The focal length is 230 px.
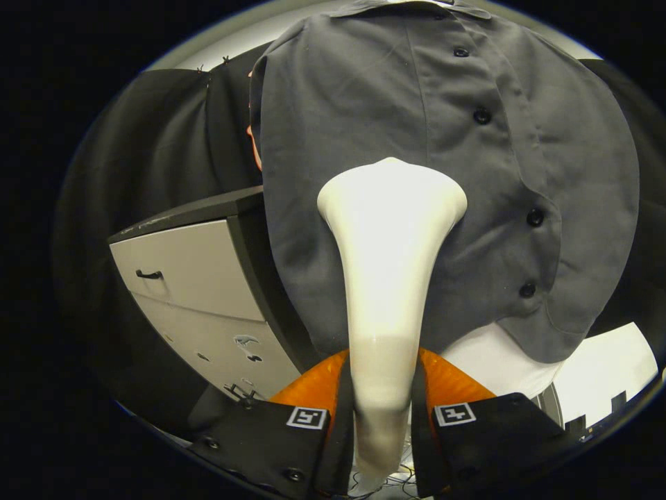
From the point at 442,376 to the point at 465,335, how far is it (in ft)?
0.403

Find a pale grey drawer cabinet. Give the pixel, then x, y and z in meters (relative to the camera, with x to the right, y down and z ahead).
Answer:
(199, 292), at (-0.196, 0.064, 0.282)

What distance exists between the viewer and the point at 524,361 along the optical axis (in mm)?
151

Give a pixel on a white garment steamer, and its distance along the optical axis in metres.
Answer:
(386, 264), 0.120 metres

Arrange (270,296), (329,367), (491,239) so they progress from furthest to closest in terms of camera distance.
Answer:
1. (270,296)
2. (491,239)
3. (329,367)

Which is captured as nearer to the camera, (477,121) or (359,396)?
(359,396)

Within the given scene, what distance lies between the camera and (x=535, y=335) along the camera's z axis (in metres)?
0.141

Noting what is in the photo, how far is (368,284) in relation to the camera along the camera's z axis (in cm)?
12.0

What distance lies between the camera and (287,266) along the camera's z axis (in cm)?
20.2

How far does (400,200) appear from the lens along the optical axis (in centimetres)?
13.1

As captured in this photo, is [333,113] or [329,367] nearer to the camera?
[329,367]

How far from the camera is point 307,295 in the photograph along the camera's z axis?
0.203 meters

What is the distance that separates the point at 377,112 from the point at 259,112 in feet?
0.422

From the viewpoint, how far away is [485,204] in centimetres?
14.1

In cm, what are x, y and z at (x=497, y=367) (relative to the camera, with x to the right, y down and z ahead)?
(16.8, 14.7, 16.4)

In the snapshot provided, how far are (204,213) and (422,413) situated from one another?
272 millimetres

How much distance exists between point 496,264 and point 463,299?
0.151ft

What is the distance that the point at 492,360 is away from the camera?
169 millimetres

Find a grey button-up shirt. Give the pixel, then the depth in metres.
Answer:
[347, 118], 0.166 metres

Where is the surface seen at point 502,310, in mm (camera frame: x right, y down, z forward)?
(152, 63, 158)
